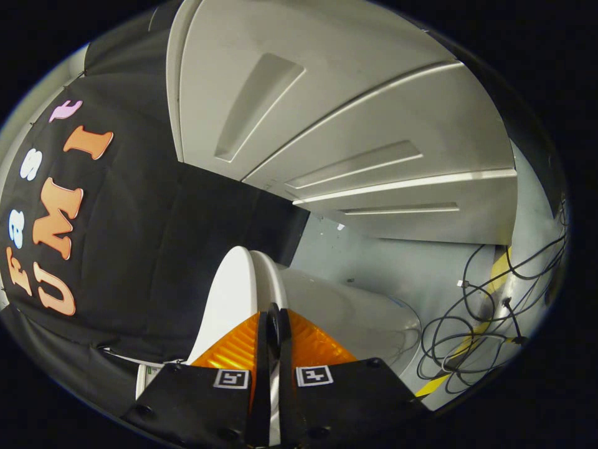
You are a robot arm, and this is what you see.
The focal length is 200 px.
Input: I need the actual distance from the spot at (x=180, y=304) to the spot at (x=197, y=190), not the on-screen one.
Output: 31.2 in
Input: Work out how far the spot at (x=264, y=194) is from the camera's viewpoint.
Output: 45.2 in
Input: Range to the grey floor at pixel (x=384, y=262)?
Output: 20.3 in
